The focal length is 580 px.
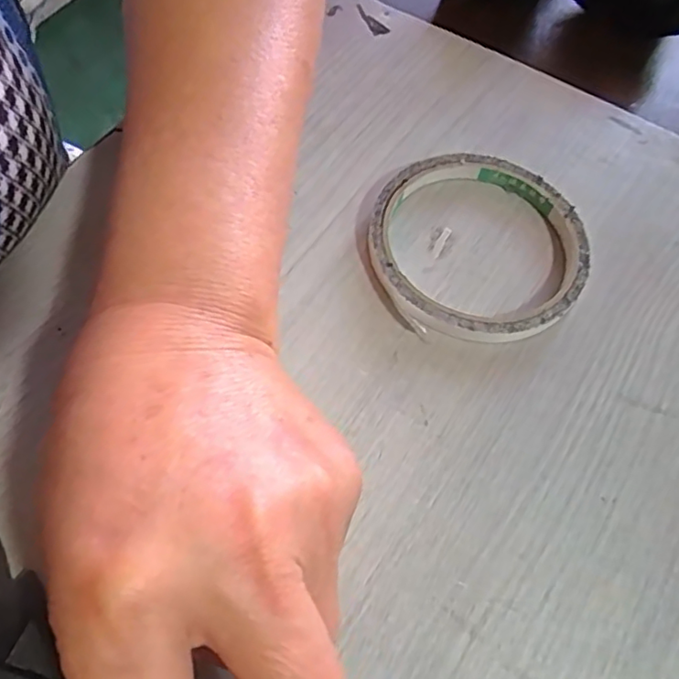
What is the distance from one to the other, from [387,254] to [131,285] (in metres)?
0.10

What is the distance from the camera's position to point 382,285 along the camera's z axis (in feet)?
0.76

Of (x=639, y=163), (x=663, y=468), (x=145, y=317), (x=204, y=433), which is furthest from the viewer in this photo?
(x=639, y=163)

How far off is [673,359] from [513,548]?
101 mm

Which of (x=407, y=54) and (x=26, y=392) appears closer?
(x=26, y=392)

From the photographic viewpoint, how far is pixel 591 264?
0.767ft

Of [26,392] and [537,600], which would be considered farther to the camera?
[26,392]

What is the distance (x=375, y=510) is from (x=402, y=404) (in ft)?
0.13

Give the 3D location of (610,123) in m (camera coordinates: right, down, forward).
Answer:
(0.130, -0.104, 0.278)

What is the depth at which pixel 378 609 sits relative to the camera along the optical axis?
0.18m

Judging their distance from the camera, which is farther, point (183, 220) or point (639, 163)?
point (639, 163)

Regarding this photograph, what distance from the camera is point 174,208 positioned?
17.4cm

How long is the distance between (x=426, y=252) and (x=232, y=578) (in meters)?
0.16

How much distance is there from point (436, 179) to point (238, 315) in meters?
0.13

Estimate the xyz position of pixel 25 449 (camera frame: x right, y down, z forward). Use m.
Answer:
(-0.107, 0.038, 0.198)

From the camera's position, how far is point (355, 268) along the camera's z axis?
0.24 m

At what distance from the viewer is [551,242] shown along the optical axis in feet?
0.81

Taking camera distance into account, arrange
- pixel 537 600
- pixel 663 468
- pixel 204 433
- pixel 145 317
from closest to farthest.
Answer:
1. pixel 204 433
2. pixel 145 317
3. pixel 537 600
4. pixel 663 468

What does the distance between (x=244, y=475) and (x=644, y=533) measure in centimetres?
14.4

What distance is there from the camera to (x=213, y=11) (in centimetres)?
20.0

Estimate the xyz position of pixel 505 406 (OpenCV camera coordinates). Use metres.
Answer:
(0.062, 0.025, 0.215)

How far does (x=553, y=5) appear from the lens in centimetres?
33.0

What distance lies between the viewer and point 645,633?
0.18 meters
